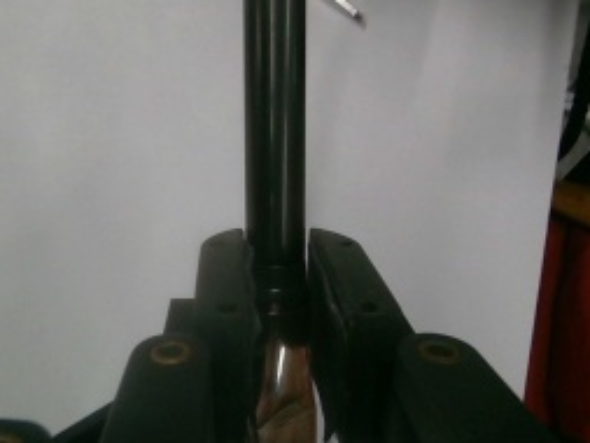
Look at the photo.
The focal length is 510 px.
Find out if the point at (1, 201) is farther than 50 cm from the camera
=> No.
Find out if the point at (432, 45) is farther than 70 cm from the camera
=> No.
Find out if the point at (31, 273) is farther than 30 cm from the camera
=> No.
